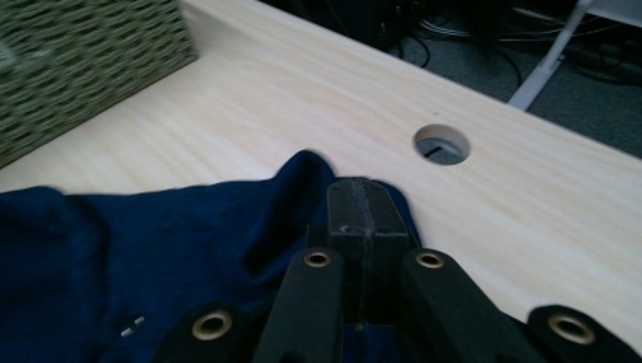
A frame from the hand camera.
Between the point at 168,310 and the point at 202,201, how far is it?
(A) 16.0 cm
(B) 8.3 cm
(B)
camera to the point at 574,218 distance pls
(A) 6.4 cm
(B) 24.7 cm
(C) 12.6 cm
(D) 48.3 cm
(B)
Measure the straight-line distance from the point at 574,218 to the point at 553,58.
(A) 113.5 cm
(B) 167.4 cm
(B)
